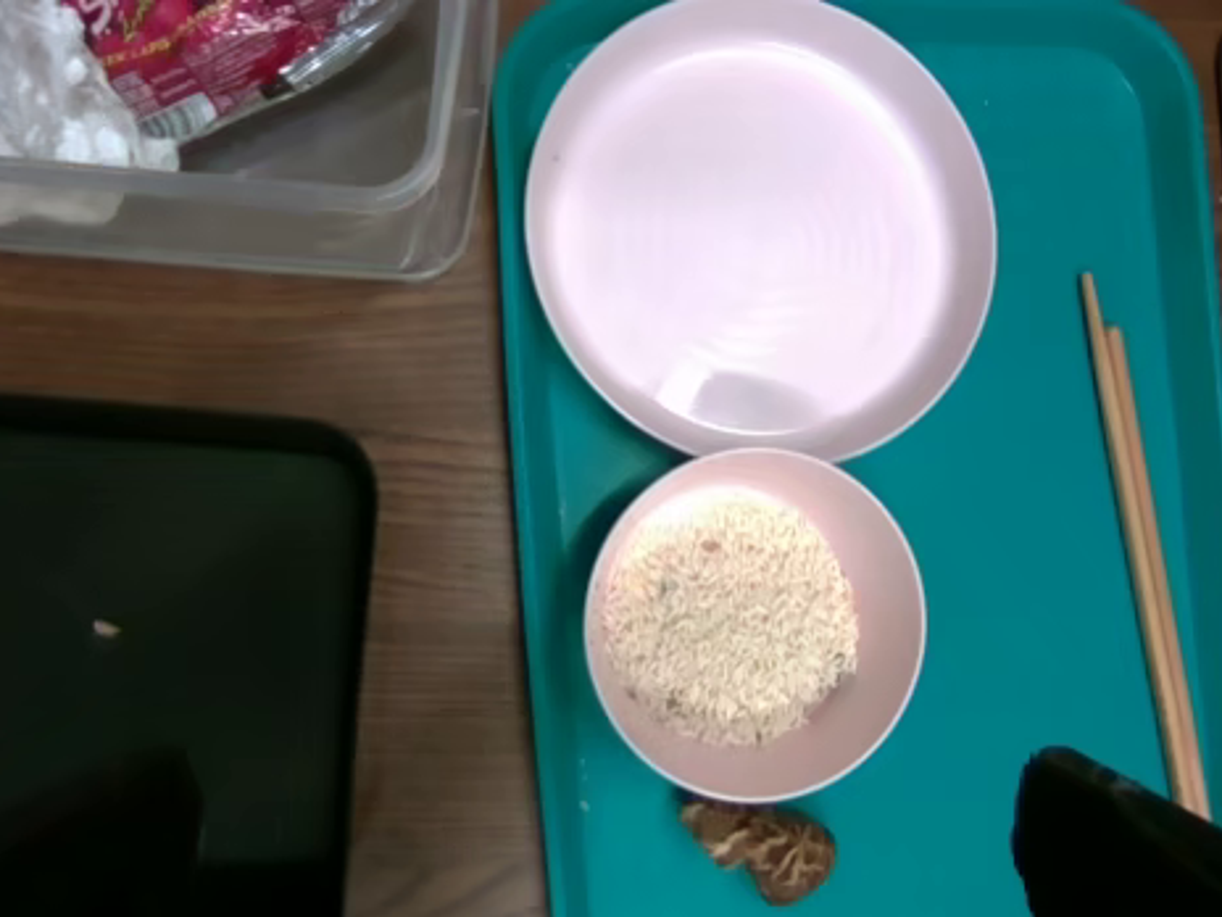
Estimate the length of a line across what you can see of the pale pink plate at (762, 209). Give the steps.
Real size ≈ 18.6 cm
Opposite edges: (528, 230), (994, 230)
Size in pixels = 994 − 528 = 466 px
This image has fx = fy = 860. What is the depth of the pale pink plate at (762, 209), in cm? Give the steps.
Depth = focal length × real size / size in pixels = 860 × 18.6 / 466 = 34.3 cm
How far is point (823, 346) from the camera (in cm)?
34.6
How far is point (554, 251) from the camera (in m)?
0.327
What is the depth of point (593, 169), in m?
0.334
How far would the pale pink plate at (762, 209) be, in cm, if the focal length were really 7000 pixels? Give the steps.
Depth = focal length × real size / size in pixels = 7000 × 18.6 / 466 = 279.4 cm
